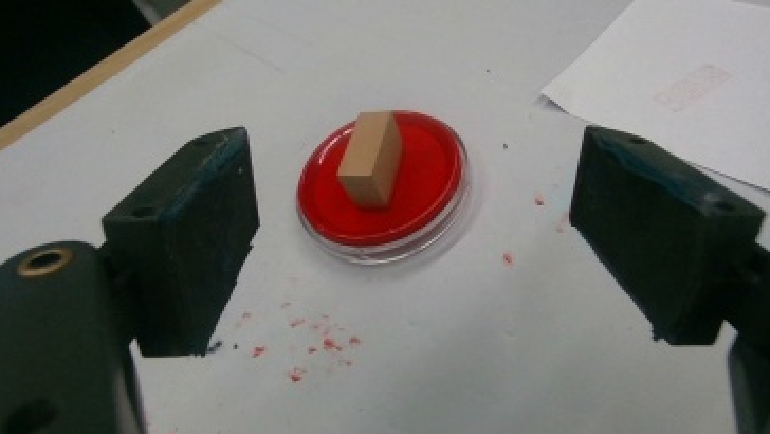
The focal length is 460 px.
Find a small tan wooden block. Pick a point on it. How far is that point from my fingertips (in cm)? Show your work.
Where the fingertips would meet: pixel (411, 166), depth ≈ 10.8 cm
Small tan wooden block: pixel (371, 157), depth ≈ 18.0 cm
Forward = object depth − fingertip depth = 18.0 − 10.8 = 7.2 cm
Right of the fingertips ≈ -1.3 cm
Down from the fingertips ≈ -0.7 cm
Distance = √(forward² + right² + down²) = √(7.2² + (-1.3)² + (-0.7)²) = 7.3 cm
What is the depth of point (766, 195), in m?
0.164
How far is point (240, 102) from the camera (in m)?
0.302
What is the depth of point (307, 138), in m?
0.258
